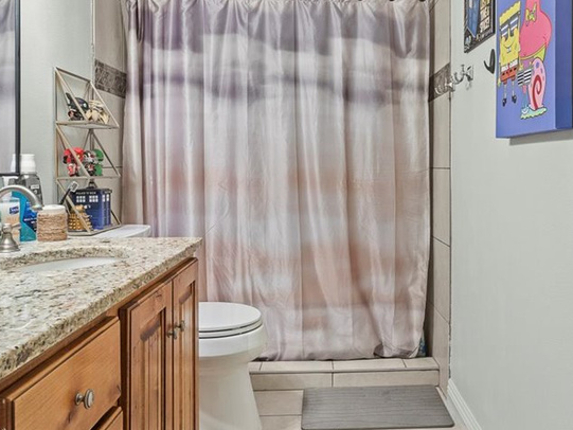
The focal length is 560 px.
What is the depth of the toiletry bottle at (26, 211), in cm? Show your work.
Edges: (24, 153), (33, 240)
Real size: about 27.2 cm
Size in the image = sqrt((33 - 24)^2 + (240 - 153)^2) = 87 px
Depth = focal length * real size / size in the image = 560 * 27.2 / 87 = 175.1 cm
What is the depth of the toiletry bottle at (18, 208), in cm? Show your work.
Edges: (14, 175), (22, 242)
Real size: about 20.5 cm
Size in the image = sqrt((22 - 14)^2 + (242 - 175)^2) = 67 px
Depth = focal length * real size / size in the image = 560 * 20.5 / 67 = 171.3 cm
